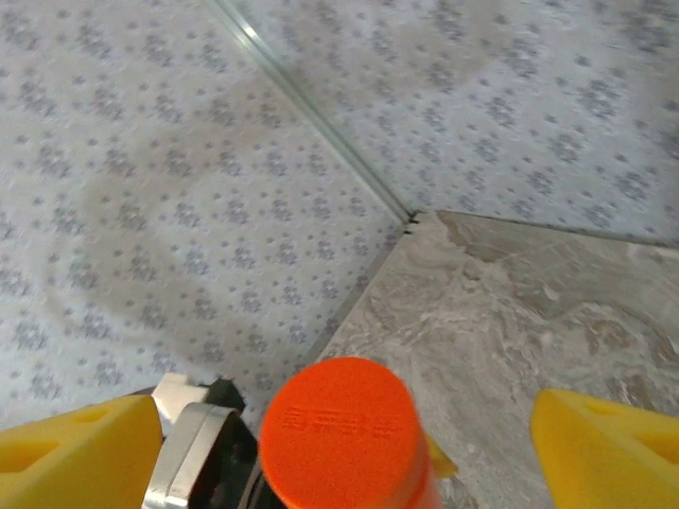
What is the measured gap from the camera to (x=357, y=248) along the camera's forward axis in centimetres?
90.8

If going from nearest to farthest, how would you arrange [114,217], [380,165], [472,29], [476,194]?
[472,29]
[114,217]
[476,194]
[380,165]

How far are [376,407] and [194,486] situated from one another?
8.2cm

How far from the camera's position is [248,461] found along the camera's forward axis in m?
0.187

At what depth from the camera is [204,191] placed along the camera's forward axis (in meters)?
0.720

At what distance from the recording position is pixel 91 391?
2.233 ft

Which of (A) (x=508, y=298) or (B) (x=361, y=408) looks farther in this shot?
(A) (x=508, y=298)

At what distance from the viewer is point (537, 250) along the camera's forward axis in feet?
2.075

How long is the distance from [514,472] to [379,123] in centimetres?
54.6

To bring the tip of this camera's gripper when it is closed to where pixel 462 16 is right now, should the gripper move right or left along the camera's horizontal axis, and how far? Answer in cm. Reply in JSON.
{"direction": "right", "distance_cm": 12.5}

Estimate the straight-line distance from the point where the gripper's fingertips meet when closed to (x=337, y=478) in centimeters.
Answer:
3.4

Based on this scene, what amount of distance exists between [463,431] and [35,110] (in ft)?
2.417

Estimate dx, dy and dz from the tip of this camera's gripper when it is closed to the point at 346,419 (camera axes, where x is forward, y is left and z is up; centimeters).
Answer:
(3.2, -0.1, -1.4)

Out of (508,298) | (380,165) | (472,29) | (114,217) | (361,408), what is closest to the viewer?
(361,408)

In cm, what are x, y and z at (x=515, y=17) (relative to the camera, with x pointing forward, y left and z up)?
(39.1, -16.6, 22.7)

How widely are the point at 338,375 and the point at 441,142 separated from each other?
1.871ft

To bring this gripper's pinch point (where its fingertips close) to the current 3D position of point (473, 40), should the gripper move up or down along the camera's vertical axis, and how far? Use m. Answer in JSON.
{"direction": "up", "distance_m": 0.267}

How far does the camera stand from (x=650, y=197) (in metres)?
0.474

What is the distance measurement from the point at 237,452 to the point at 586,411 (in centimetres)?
14.8

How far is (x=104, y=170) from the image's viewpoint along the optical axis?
0.638 m

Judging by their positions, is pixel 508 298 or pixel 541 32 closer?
pixel 541 32

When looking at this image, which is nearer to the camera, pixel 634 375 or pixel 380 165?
pixel 634 375

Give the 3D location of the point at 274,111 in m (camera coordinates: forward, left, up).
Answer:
(0.758, 0.122, 0.263)

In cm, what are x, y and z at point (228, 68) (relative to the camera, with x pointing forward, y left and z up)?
(70.5, 19.2, 31.9)

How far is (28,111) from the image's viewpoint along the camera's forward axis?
57.7 cm

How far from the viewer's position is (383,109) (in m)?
0.665

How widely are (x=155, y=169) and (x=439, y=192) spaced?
0.504 m
